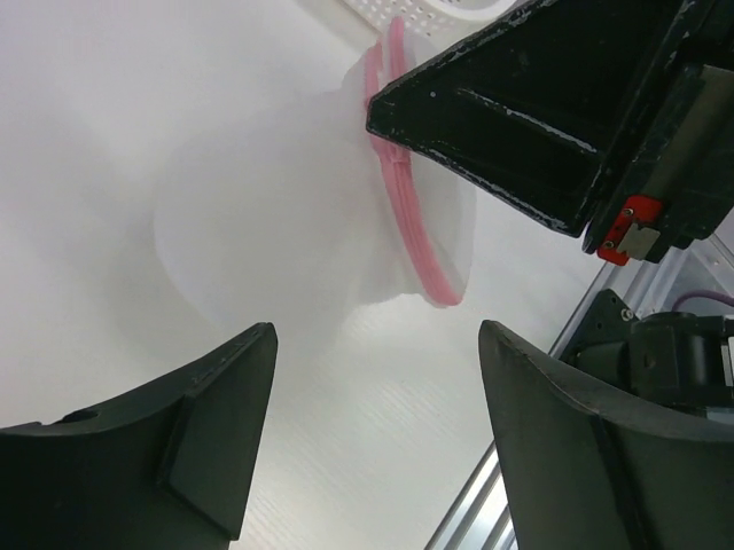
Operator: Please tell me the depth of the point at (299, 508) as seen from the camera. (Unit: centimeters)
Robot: 33.5
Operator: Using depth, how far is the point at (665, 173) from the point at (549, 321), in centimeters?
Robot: 39.0
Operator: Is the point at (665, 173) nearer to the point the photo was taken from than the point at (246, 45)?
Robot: Yes.
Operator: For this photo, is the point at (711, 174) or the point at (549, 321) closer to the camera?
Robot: point at (711, 174)
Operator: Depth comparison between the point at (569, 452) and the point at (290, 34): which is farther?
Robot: point at (290, 34)
